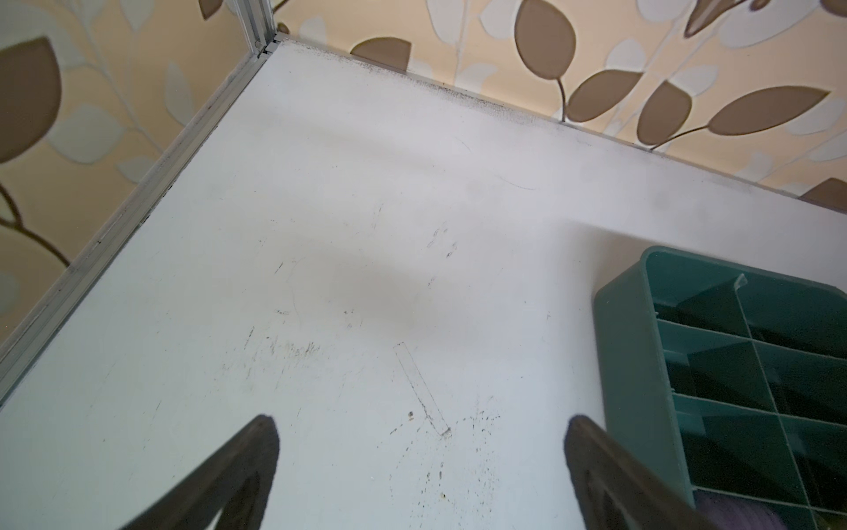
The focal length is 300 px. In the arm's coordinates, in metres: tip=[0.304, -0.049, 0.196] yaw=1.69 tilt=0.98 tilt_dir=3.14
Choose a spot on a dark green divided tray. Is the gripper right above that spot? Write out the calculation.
Dark green divided tray: pixel (721, 341)
Going straight down, the gripper lands at: (381, 437)
Error right in the image ~ 0.319 m
Error up in the image ~ 0.075 m
Image right, in the arm's axes = (cos(yaw), sin(yaw)) = (cos(1.69), sin(1.69)) = (-0.119, 0.993)
Image up, in the arm's axes = (-sin(yaw), cos(yaw)) = (-0.993, -0.119)
Move = error right * image right + error up * image up = 0.319 * (-0.119, 0.993) + 0.075 * (-0.993, -0.119) = (-0.112, 0.308) m
Goal = tip + move = (0.304, -0.049) + (-0.112, 0.308) = (0.192, 0.259) m
Length of the move = sqrt((-0.112)**2 + 0.308**2) = 0.328 m
Lined up (within 0.02 m)? 0.328 >= 0.02, so no
